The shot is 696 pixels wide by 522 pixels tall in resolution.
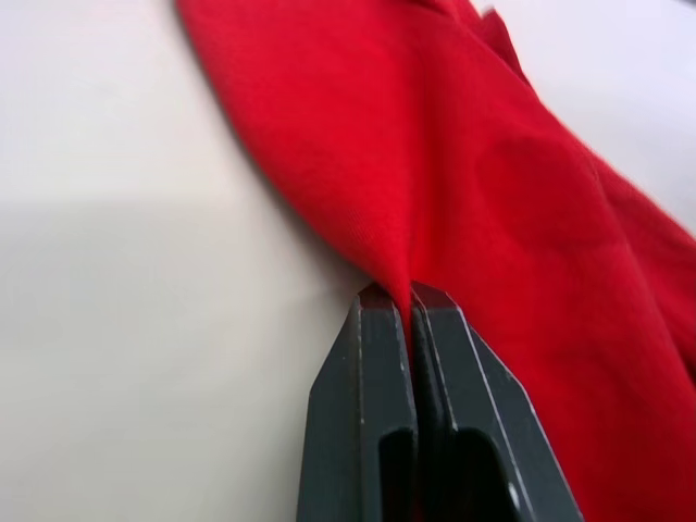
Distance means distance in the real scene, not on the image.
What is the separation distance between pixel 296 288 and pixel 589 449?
7.0 cm

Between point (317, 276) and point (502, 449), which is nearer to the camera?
point (502, 449)

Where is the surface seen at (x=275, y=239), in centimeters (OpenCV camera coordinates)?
(-1.8, -0.5, 10.8)

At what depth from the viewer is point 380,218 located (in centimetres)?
9.4

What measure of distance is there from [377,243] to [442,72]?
84 millimetres

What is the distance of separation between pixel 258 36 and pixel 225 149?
45 mm

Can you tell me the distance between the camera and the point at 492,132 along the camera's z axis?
129 millimetres

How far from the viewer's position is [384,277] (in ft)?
0.272

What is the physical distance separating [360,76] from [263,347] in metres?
0.092

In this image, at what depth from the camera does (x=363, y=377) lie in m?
0.061

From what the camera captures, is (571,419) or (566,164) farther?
(566,164)

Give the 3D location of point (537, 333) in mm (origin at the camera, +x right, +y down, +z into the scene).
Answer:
(43, 17, 97)

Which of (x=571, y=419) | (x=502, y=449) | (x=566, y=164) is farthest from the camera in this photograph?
(x=566, y=164)

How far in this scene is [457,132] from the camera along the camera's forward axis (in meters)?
0.128

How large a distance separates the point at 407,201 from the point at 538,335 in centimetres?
4.4

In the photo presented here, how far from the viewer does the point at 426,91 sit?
0.140m

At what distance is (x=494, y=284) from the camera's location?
101 mm

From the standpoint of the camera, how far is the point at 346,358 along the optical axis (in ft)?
0.220

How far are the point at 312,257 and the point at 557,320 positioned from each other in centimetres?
6.0

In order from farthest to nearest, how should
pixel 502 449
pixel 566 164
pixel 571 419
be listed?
pixel 566 164 → pixel 571 419 → pixel 502 449

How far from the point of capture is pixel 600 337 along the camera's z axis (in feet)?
0.311

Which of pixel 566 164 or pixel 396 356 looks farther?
pixel 566 164

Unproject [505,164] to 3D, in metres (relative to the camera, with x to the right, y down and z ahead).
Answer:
(0.045, -0.027, 0.123)
